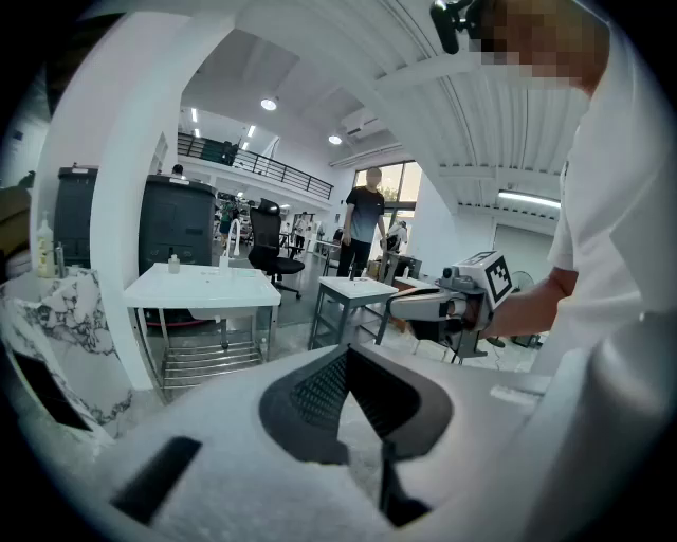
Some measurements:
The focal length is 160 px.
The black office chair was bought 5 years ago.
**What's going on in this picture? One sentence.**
A person in a white top holds a device with a black-and-white marker on it in a large white indoor space, while someone in a dark-to-blue T-shirt stands further back near a small table.

**What is the depth value of the spot at 390,198?**
5.44 m

**Guess how far the white sink counter at 201,288 is from the lens.**
0.61 m

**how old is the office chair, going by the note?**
It was bought 5 years ago.

**Verify: the spot at 443,289 has smaller depth from the camera than the spot at 329,172. (Y/N)**
Y

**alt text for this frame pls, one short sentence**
Fisheye view over a gripper of a bright workshop with a white sink, a black office chair and people.

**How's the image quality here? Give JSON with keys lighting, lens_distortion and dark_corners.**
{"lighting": "bright indoor", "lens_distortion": "strong fisheye", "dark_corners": true}

**How much distance separates the camera from the spot at 240,167?**
4.55 m

